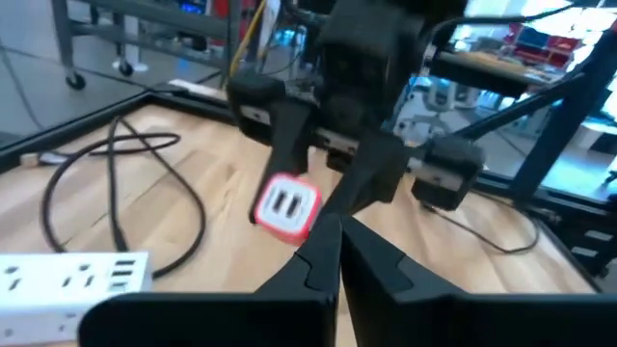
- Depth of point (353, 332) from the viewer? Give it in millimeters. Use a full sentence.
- Seen from the camera, point (353, 332) lies at a depth of 271 millimeters.
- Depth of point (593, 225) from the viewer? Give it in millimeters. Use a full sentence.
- Seen from the camera, point (593, 225) lies at a depth of 589 millimeters.
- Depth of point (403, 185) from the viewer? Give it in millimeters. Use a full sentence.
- Seen from the camera, point (403, 185) lies at a depth of 541 millimeters.
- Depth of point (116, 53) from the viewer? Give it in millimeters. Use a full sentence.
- Seen from the camera, point (116, 53) lies at a depth of 2844 millimeters.
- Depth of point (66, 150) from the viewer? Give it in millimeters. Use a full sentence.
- Seen from the camera, point (66, 150) lies at a depth of 394 millimeters.
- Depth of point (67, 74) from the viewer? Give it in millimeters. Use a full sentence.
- Seen from the camera, point (67, 74) lies at a depth of 2359 millimeters.
